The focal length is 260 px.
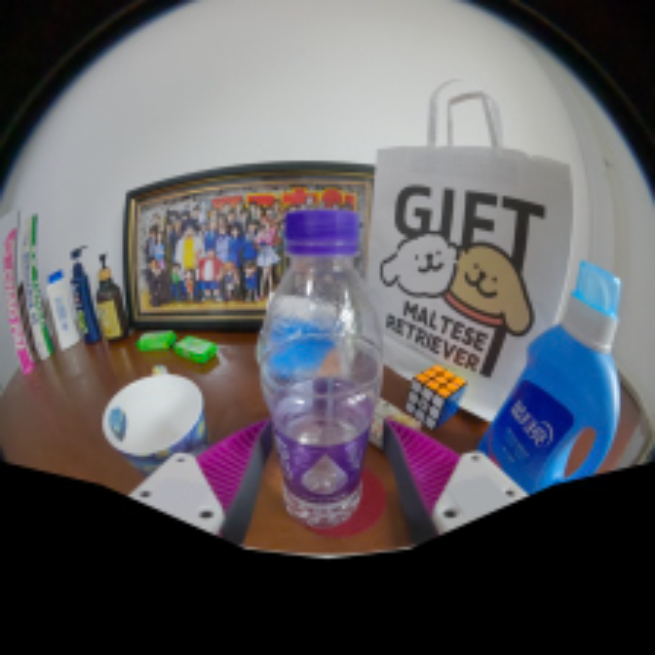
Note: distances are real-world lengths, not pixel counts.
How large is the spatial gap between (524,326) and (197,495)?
313 millimetres

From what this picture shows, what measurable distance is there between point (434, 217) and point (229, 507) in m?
0.347

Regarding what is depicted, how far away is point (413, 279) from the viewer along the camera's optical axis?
1.113ft

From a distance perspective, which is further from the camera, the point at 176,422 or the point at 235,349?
the point at 235,349

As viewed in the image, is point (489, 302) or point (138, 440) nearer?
point (138, 440)

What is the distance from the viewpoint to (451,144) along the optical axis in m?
0.271

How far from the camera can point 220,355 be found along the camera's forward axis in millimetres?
432

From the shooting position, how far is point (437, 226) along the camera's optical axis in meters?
0.290

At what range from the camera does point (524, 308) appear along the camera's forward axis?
0.717 feet

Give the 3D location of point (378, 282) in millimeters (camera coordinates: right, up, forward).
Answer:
(78, 69, 392)

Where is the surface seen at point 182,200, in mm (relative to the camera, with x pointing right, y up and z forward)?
(-321, 276, 441)

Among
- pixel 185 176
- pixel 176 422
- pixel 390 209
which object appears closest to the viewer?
pixel 176 422

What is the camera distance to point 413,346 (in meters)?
0.363

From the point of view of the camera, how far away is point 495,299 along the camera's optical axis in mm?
249

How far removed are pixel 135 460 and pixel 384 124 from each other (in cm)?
68.0

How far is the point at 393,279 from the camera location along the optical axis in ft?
1.209

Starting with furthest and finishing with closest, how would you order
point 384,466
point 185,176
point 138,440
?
point 185,176 → point 384,466 → point 138,440

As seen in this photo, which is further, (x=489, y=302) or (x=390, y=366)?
(x=390, y=366)

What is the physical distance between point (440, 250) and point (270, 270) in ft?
1.068

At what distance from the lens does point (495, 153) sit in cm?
18.7

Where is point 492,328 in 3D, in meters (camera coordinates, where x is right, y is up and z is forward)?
(0.195, -0.003, 0.259)

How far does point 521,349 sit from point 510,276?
85 millimetres

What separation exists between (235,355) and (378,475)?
12.47 inches
